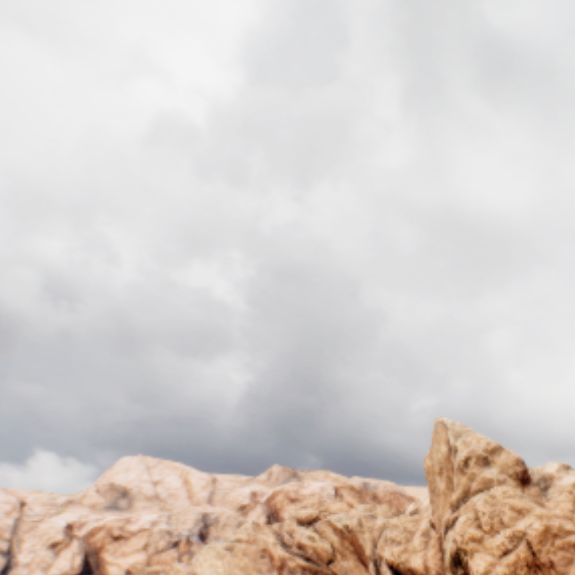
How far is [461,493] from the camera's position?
71.1 meters

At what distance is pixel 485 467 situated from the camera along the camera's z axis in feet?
237

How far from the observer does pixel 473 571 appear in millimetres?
60938

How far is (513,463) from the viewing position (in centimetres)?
7252

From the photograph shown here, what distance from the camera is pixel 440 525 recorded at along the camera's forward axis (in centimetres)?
7129
